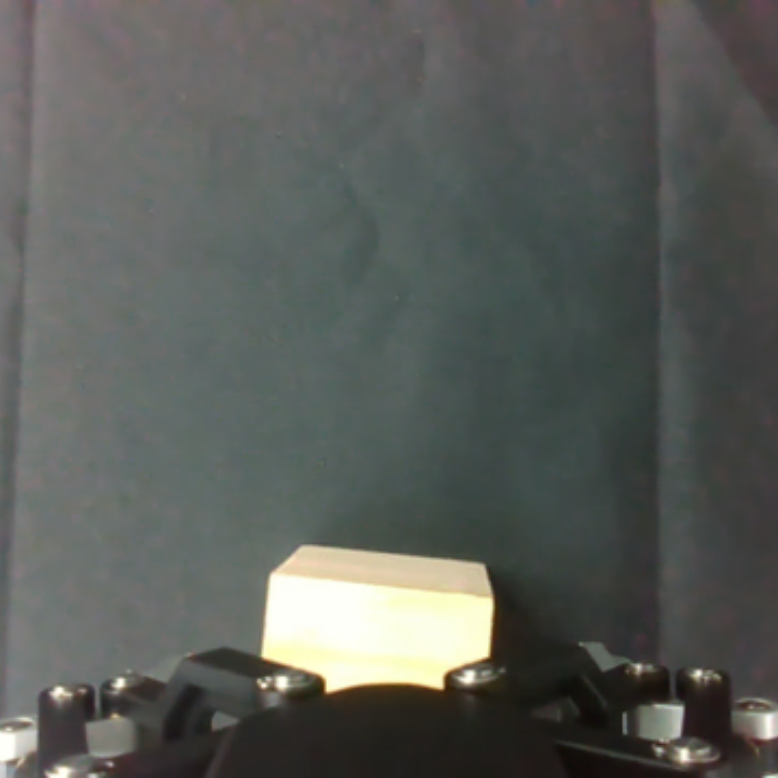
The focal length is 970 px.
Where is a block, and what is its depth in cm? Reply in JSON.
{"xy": [379, 616], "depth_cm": 26.3}
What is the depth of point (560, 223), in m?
0.325
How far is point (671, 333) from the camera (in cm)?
32.2
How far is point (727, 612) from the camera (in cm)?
31.7
